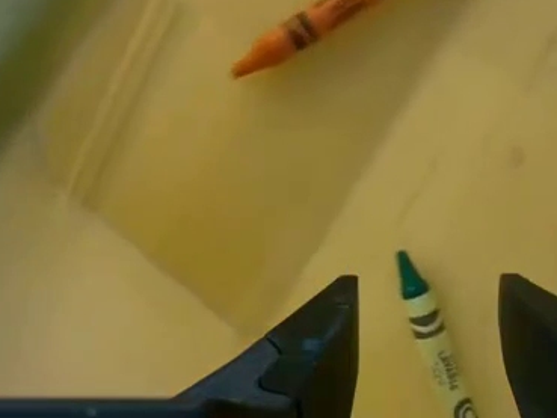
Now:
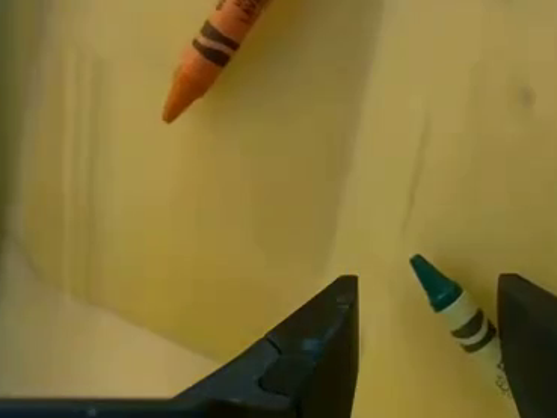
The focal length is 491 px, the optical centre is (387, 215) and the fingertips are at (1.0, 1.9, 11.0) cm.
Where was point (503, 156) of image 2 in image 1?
[488, 196]
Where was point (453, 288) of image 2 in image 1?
[422, 285]
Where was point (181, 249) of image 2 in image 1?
[196, 188]
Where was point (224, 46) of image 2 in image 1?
[307, 34]
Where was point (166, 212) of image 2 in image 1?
[195, 152]
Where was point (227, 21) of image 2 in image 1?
[318, 18]
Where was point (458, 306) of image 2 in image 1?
[423, 299]
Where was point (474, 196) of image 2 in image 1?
[458, 218]
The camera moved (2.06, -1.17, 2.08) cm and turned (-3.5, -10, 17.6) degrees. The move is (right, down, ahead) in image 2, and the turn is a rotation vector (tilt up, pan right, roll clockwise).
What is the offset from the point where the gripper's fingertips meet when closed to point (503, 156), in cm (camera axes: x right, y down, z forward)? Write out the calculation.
Match in image 1: (488, 196)
Lens distortion: small
With the camera's turn undone = (488, 196) rotated by (3.5, 10, -17.6) degrees = (565, 119)
Disparity in x = 565 - 503 = 62 px
Pixels from centre = 565 - 387 = 178 px
Depth = (focal length · move right - pixels from centre · move ahead) / disparity = (491 · 2.06 - 178 · 2.08) / 62 = (1011.46 - 370.24) / 62 = 641.22 / 62 = 10.3 cm
Right of the camera = (x - centre x) · depth / focal length = (503 - 387) · 10.3 / 491 = 2.4 cm
Down from the camera = (y - centre y) · depth / focal length = (156 - 215) · 10.3 / 491 = -1.2 cm
Offset = (right, down, depth) - fingertips = (2.4, -1.2, 10.3) - (1.0, 1.9, 11.0) = (1.4, -3.1, -0.7) cm
Would closing now pinch that exact spot? no
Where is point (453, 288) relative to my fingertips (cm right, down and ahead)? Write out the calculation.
Match in image 1: (422, 285)
Lens distortion: small
With the camera's turn undone = (422, 285) rotated by (3.5, 10, -17.6) degrees = (524, 229)
Disparity in x = 524 - 453 = 71 px
Pixels from centre = 524 - 387 = 137 px
Depth = (focal length · move right - pixels from centre · move ahead) / disparity = (491 · 2.06 - 137 · 2.08) / 71 = (1011.46 - 284.96) / 71 = 726.5 / 71 = 10.2 cm
Right of the camera = (x - centre x) · depth / focal length = (453 - 387) · 10.2 / 491 = 1.4 cm
Down from the camera = (y - centre y) · depth / focal length = (288 - 215) · 10.2 / 491 = 1.5 cm
Offset = (right, down, depth) - fingertips = (1.4, 1.5, 10.2) - (1.0, 1.9, 11.0) = (0.4, -0.4, -0.8) cm
Would closing now pinch that exact spot? yes
